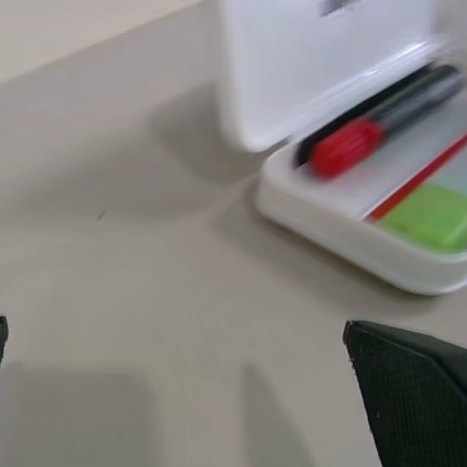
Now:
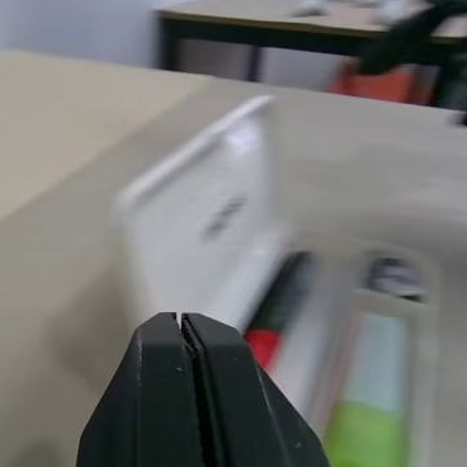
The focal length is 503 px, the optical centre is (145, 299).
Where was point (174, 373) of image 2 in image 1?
on the gripper
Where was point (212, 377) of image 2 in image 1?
on the gripper
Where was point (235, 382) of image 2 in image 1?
on the gripper
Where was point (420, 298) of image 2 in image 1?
out of view
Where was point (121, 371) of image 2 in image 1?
on the gripper
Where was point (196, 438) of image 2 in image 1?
on the gripper
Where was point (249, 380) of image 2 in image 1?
on the gripper
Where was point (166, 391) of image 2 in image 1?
on the gripper
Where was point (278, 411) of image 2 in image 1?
on the gripper
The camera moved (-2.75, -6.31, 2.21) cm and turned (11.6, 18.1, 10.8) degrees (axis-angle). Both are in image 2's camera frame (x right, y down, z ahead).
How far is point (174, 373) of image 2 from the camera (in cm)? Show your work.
Match in image 1: it moves with the camera, so can't triangulate
Depth ≈ 7.0 cm
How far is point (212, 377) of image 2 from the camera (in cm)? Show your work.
Match in image 1: it moves with the camera, so can't triangulate
Depth ≈ 7.0 cm
